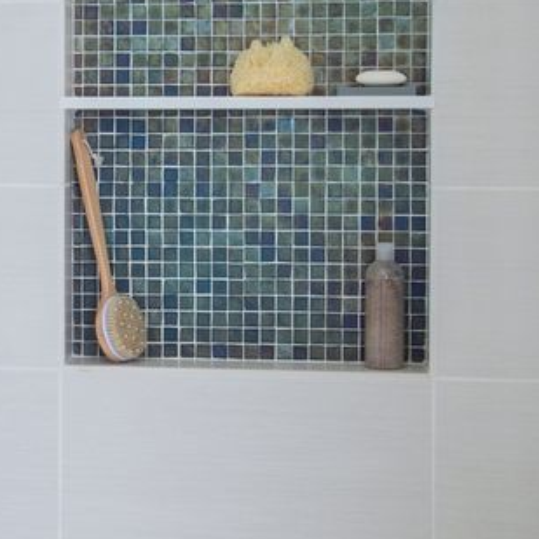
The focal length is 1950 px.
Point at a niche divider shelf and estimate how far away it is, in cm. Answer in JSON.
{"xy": [246, 103], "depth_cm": 291.4}
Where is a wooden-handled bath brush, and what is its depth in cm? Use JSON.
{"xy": [112, 304], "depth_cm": 297.5}
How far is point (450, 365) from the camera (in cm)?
281.0
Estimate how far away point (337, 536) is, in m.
2.91
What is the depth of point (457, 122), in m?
2.71
